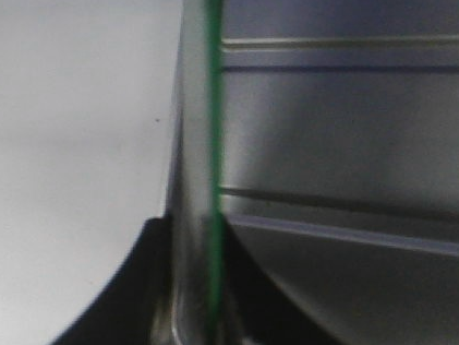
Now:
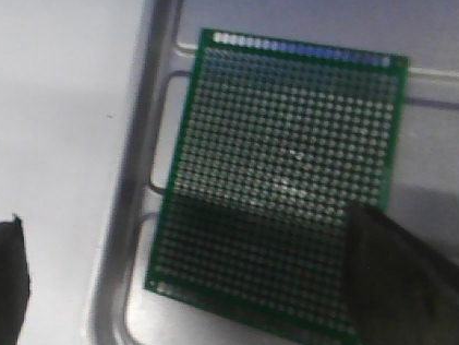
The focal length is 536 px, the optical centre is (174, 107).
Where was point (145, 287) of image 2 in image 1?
hidden
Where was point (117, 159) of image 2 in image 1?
[168, 163]
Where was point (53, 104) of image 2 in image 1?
[103, 114]
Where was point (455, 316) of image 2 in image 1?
on the gripper
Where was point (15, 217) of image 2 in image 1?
moved
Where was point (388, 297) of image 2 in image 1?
on the gripper
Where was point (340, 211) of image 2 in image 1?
moved
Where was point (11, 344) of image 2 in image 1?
on the gripper
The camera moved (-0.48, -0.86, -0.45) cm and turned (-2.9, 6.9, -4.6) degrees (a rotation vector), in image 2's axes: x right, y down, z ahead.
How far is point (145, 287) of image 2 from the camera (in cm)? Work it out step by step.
Match in image 1: hidden, so can't triangulate
Depth ≈ 15.7 cm
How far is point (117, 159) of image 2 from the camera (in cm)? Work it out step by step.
Match in image 1: (168, 163)
Lens distortion: small
With the camera's turn undone = (168, 163) rotated by (2.9, -6.9, 4.6) degrees = (100, 133)
Parallax in y = 133 - 159 = -26 px
Pixels from centre = 133 - 107 = 26 px
Depth = (focal length · move down - pixels from centre · move ahead) / parallax = (536 · (-0.86) - 26 · (-0.45)) / (-26) = (-460.96 - (-11.7)) / (-26) = -449.26 / (-26) = 17.3 cm
